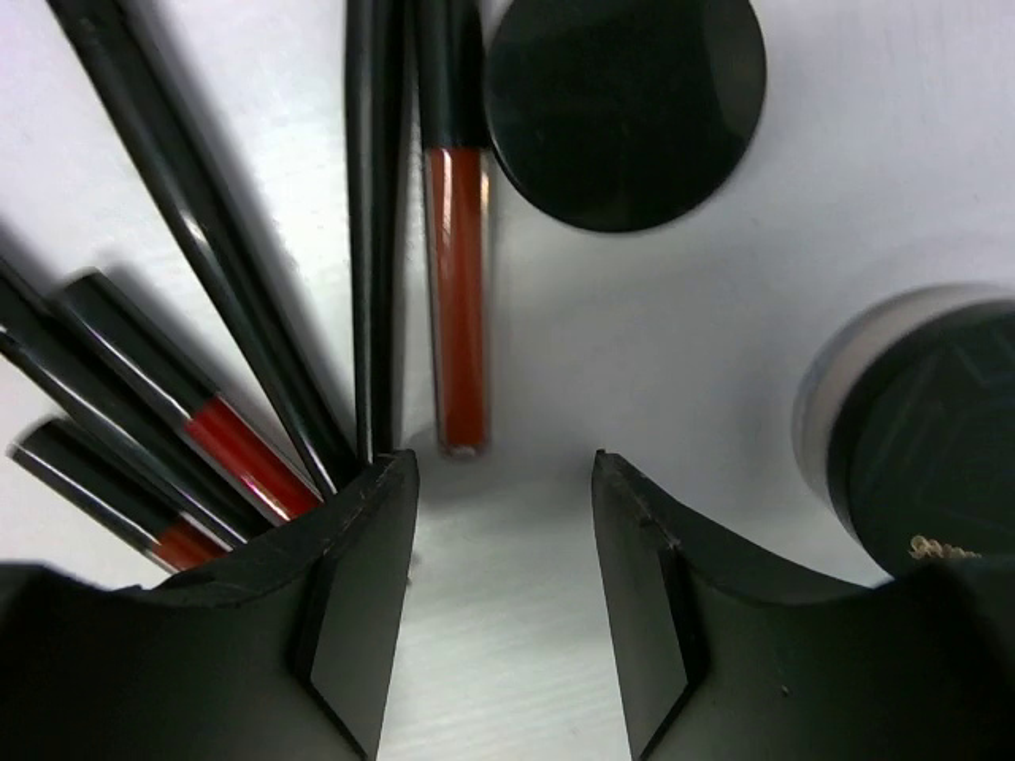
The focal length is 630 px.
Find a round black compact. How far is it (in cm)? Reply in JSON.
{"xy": [627, 103], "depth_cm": 9.8}
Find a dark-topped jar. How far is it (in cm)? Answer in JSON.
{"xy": [920, 428], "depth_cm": 11.6}
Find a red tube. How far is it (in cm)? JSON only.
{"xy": [460, 287], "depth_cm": 13.0}
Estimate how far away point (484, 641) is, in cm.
16.6
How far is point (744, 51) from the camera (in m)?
0.095
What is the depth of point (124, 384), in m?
0.140
